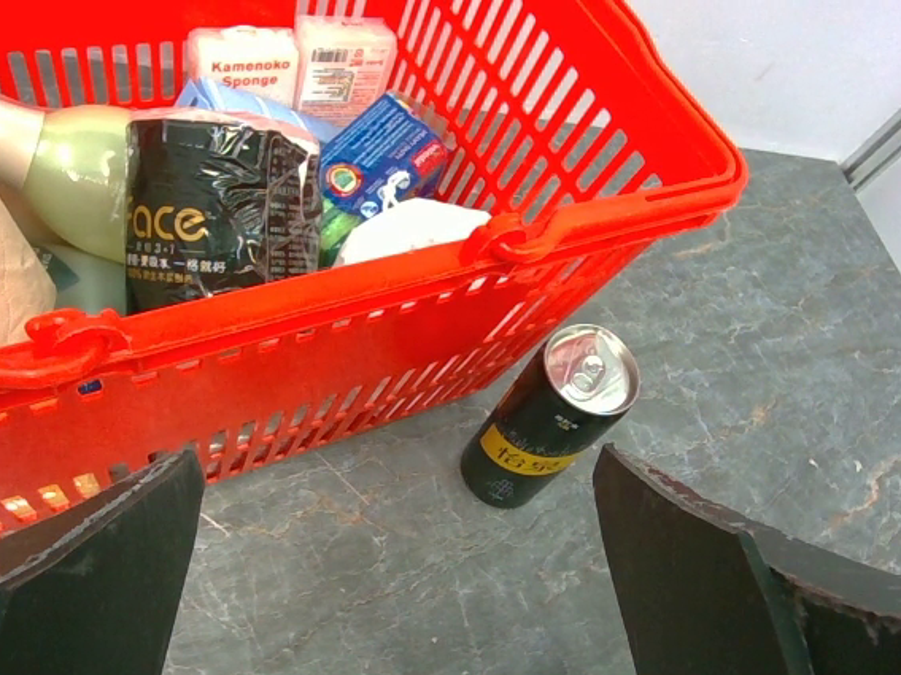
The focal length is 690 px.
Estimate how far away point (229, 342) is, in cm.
21.7
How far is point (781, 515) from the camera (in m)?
0.529
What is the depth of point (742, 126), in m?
0.750
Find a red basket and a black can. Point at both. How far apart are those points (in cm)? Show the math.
Red basket: at (359, 358), depth: about 31.9 cm
Black can: at (571, 396), depth: about 34.5 cm
Offset across the image: about 10.6 cm
Depth offset = 34.5 - 31.9 = 2.6 cm
Straight-line distance = sqrt(offset across the image^2 + depth offset^2) = sqrt(10.6^2 + 2.6^2) = 10.9 cm
